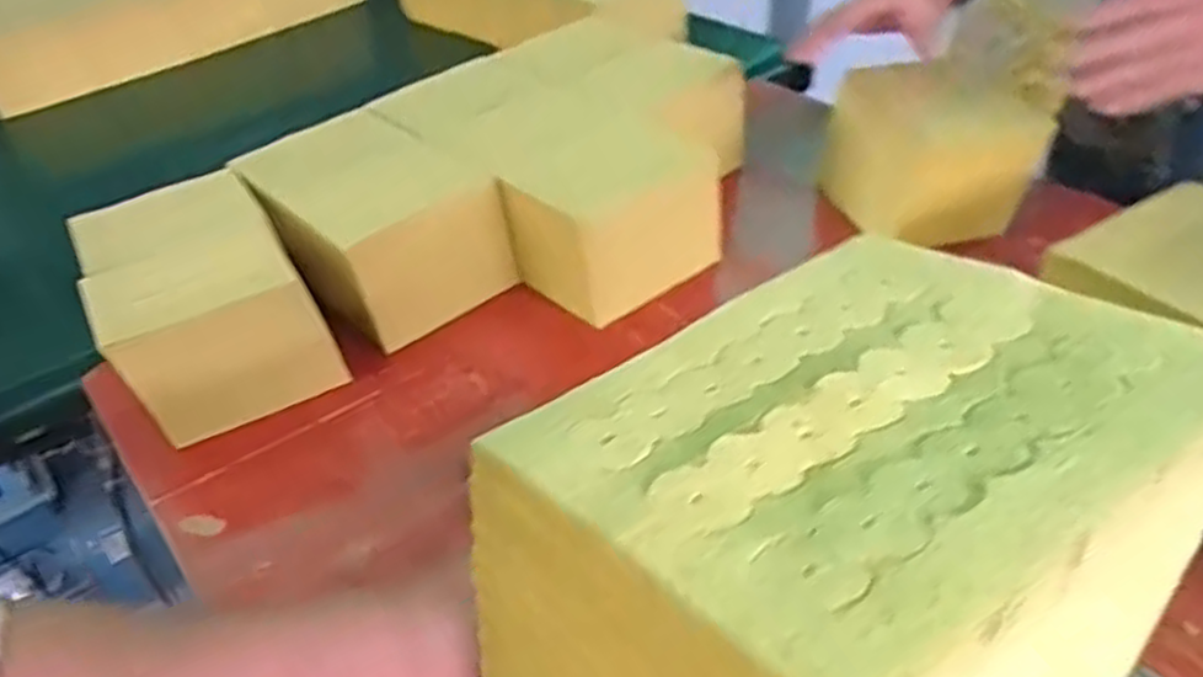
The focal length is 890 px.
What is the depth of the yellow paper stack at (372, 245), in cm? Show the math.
Endpoints: (328, 120), (459, 316)
Physical span ≈ 23.2 cm
Apparent span = √((459 − 328)² + (316 − 120)²) = 236 px
Distance from the camera = focal length × physical span ÷ apparent span = 890 × 23.2 ÷ 236 = 87.5 cm
